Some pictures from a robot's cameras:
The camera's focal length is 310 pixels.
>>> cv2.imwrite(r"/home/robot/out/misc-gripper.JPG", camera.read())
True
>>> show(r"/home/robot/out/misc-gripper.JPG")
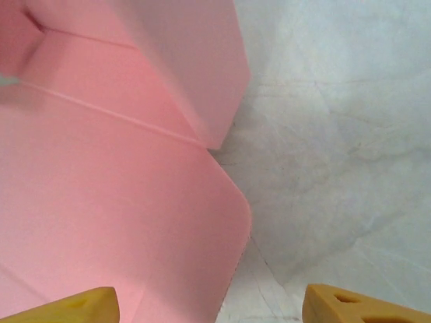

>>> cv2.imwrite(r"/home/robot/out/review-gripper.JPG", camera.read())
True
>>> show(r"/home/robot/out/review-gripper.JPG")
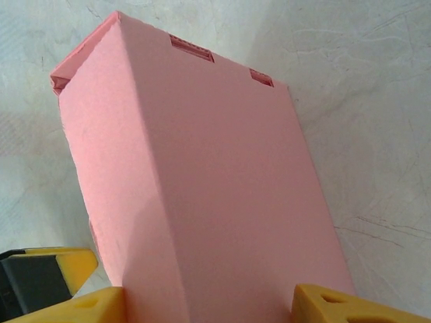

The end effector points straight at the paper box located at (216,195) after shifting 0.2 cm right and 3.1 cm up.
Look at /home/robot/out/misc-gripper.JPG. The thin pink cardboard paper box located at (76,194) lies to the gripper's left.
